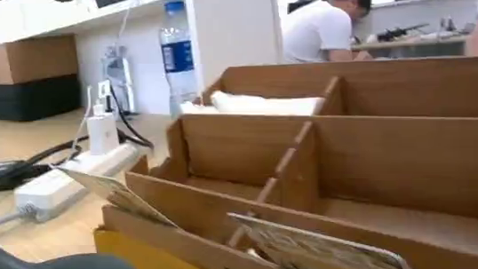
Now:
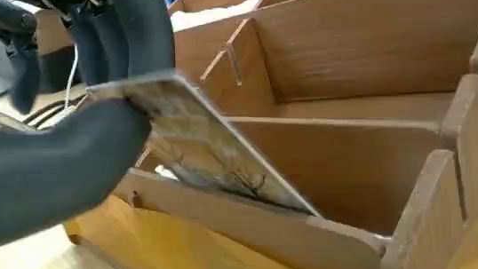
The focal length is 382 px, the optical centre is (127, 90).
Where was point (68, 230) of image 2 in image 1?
out of view
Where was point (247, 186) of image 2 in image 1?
out of view
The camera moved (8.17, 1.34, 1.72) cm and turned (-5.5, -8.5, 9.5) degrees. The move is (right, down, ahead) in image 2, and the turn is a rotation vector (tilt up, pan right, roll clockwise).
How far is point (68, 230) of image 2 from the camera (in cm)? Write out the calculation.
Match in image 1: out of view, so can't triangulate
Estimated depth: about 24.2 cm
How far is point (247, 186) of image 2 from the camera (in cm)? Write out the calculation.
Match in image 1: out of view, so can't triangulate
Estimated depth: about 10.5 cm
